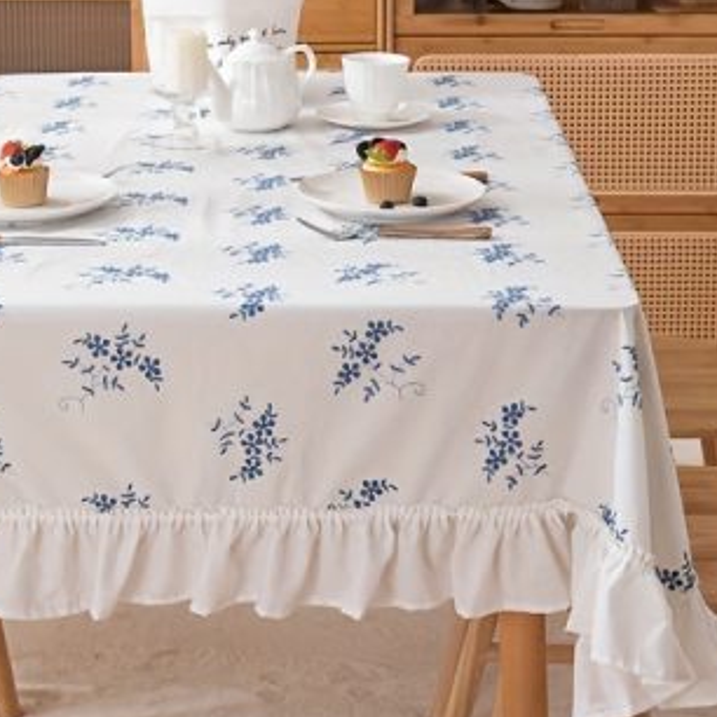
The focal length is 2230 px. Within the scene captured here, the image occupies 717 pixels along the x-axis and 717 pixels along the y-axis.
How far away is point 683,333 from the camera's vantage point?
13.1 feet

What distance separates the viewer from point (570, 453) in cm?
211

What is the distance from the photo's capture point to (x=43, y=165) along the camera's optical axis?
2497mm

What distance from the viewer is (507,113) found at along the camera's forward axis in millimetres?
3007

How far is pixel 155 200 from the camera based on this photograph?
8.19 ft

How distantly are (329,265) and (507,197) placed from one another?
0.36 m

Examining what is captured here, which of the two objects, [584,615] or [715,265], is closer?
[584,615]

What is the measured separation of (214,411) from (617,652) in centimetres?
44

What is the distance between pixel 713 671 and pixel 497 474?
28 cm

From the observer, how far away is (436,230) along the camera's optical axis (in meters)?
2.31

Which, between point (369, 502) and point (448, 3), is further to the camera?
point (448, 3)

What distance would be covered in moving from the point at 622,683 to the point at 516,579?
138 mm

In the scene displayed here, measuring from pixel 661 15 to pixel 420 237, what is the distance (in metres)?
2.12

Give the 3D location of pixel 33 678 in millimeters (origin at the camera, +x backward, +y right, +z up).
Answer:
(-3103, -453, -446)

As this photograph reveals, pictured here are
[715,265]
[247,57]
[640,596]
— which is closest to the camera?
[640,596]

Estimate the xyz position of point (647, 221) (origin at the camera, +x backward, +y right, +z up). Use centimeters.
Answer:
(-422, 54, 26)

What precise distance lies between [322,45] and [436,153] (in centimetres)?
155

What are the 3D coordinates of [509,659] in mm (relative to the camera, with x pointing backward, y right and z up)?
(-2184, 147, -293)

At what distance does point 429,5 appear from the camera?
14.2ft

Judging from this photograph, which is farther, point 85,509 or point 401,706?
point 401,706

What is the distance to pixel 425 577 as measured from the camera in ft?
7.05

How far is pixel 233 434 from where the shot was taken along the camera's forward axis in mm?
2104

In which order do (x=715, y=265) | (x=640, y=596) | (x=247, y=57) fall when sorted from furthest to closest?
(x=715, y=265) > (x=247, y=57) > (x=640, y=596)
